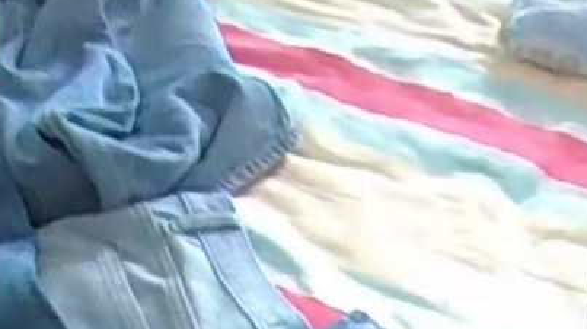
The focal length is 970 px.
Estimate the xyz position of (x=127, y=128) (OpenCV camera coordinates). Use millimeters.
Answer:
(-142, -31, 844)

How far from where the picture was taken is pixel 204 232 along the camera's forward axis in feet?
2.492

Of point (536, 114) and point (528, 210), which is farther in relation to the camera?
point (536, 114)

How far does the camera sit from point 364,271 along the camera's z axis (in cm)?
76.7

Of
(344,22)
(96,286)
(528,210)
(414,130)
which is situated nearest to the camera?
(96,286)

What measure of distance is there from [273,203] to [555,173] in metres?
0.251

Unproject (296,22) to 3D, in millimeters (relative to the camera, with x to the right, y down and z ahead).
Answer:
(3, -154, 1054)

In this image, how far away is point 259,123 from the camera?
86.3 centimetres

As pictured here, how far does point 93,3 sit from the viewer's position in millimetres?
932

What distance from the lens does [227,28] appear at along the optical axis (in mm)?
1036

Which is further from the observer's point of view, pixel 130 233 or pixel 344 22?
pixel 344 22

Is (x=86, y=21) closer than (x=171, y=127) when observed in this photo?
No

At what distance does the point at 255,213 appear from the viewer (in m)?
0.833

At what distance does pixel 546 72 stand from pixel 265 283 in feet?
1.322

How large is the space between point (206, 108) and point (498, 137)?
27.5cm

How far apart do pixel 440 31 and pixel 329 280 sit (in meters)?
0.392

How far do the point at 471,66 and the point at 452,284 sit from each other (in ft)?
1.014

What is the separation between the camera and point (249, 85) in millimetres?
870

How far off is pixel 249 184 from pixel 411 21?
1.078 feet

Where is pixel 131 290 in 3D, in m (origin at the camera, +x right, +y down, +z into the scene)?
(-0.116, 0.090, 0.714)

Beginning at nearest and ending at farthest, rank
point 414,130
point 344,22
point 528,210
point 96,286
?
point 96,286, point 528,210, point 414,130, point 344,22

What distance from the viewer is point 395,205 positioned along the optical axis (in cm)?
82.0

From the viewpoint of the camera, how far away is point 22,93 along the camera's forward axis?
835 mm
